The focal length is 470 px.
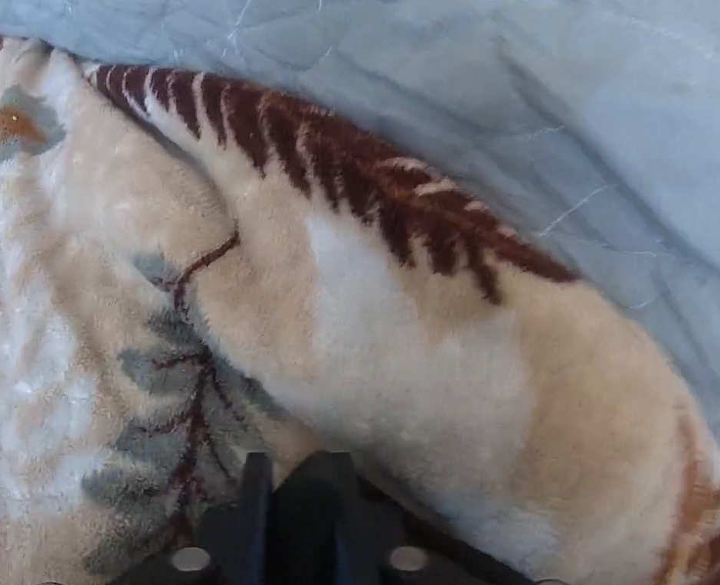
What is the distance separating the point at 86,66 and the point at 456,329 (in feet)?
0.730

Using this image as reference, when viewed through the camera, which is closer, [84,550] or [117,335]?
[84,550]

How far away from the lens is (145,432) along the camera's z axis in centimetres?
13.1

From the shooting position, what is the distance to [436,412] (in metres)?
0.113

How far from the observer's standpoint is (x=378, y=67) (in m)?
0.140

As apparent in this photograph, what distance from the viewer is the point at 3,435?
11.8 cm

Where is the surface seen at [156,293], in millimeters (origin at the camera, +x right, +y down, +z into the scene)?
(-69, -1, 151)

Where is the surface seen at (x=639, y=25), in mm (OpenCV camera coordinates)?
(98, -93, 122)

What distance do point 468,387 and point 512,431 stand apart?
1.5 centimetres

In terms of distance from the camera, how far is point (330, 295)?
135 mm

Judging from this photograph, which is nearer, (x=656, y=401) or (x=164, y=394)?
(x=656, y=401)

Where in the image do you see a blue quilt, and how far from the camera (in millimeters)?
(454,21), 128 millimeters

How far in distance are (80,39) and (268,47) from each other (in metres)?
0.125

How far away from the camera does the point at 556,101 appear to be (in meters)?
0.124

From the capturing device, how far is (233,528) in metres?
0.075

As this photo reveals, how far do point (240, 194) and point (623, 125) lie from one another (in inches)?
4.94

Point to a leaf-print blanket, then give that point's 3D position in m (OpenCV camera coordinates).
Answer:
[10,318], at (-0.126, 0.006, 0.137)

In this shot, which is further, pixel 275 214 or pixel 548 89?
pixel 275 214

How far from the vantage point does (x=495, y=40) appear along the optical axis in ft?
0.413
